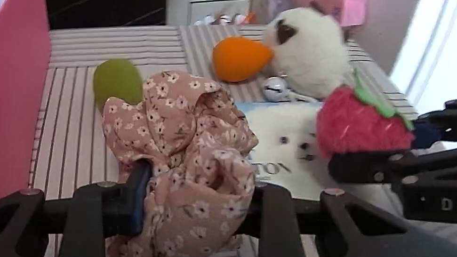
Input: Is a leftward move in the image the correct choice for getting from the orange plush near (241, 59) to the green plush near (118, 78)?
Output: yes
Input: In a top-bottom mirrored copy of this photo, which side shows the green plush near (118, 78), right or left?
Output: left
